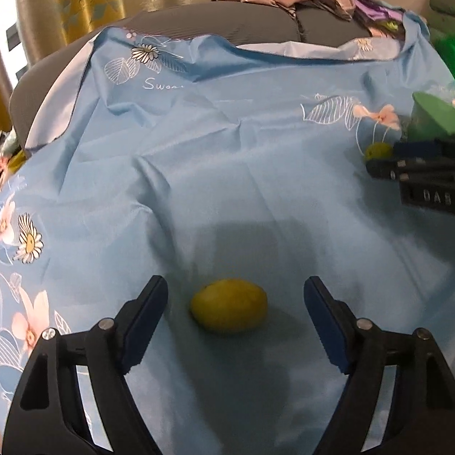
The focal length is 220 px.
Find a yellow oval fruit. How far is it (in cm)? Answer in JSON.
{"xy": [228, 305], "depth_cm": 11.3}
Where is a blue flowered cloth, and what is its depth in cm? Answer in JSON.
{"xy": [238, 166], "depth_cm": 21.8}
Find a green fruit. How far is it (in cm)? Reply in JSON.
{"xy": [378, 150], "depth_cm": 19.3}
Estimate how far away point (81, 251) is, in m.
0.159
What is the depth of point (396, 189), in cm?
19.3
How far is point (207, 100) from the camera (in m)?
0.308
